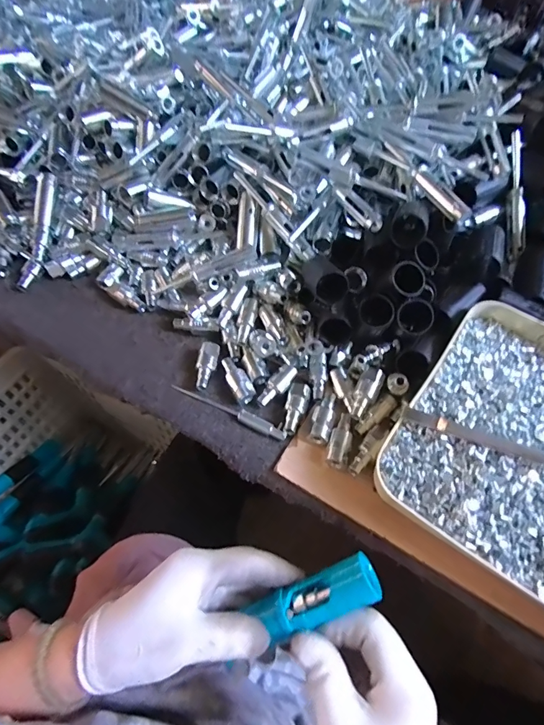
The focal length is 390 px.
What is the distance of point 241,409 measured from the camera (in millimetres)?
394

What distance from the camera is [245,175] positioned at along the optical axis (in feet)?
1.53

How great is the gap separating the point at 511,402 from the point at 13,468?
3.169 ft

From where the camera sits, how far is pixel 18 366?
30.25 inches

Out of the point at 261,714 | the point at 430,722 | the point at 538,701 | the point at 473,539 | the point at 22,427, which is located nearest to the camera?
the point at 430,722

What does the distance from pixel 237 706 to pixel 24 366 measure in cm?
69.1

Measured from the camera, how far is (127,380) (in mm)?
418

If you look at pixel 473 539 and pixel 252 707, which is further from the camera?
pixel 252 707

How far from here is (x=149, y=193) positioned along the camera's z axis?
18.47 inches

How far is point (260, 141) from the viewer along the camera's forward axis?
1.546 ft

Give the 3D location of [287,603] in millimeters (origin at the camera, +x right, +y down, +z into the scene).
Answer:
(10, 166, 272)

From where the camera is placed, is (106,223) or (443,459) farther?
(106,223)

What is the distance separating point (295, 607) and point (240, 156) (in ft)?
1.60

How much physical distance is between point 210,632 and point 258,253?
1.161 feet

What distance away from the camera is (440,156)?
0.42 m

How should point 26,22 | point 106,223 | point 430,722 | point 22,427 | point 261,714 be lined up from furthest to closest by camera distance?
1. point 22,427
2. point 26,22
3. point 106,223
4. point 261,714
5. point 430,722

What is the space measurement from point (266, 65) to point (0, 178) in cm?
39.7

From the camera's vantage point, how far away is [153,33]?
570 millimetres

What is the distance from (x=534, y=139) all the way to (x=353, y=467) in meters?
0.40

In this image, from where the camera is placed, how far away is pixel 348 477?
360mm

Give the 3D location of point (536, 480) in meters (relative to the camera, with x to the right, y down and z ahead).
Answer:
(0.205, 0.091, 0.306)

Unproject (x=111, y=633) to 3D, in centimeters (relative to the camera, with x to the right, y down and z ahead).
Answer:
(-10.5, 17.7, 25.8)

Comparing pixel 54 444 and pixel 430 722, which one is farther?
pixel 54 444
